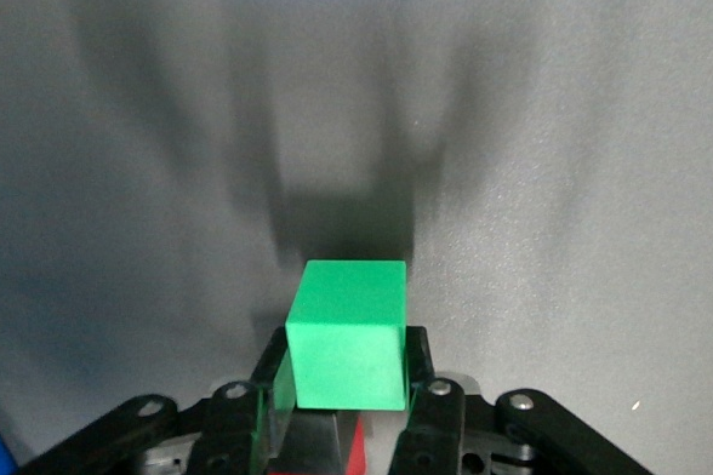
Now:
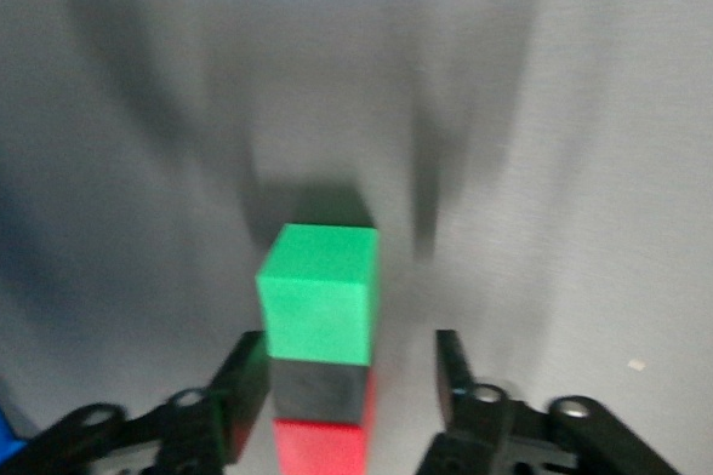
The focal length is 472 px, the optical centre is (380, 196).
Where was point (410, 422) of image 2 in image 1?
hidden
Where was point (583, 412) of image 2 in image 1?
on the gripper
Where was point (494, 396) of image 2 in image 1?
on the gripper
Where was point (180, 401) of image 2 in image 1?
on the gripper
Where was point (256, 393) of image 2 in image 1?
on the gripper
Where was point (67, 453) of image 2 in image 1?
on the gripper
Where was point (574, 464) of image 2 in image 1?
on the gripper
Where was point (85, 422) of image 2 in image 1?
on the gripper
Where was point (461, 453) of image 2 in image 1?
on the gripper
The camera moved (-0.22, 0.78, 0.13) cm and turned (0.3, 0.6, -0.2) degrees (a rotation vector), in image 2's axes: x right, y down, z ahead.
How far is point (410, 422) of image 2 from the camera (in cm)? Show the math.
In image 1: hidden, so can't triangulate
Depth ≈ 22.5 cm
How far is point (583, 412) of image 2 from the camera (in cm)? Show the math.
In image 1: it moves with the camera, so can't triangulate
Depth ≈ 10.4 cm
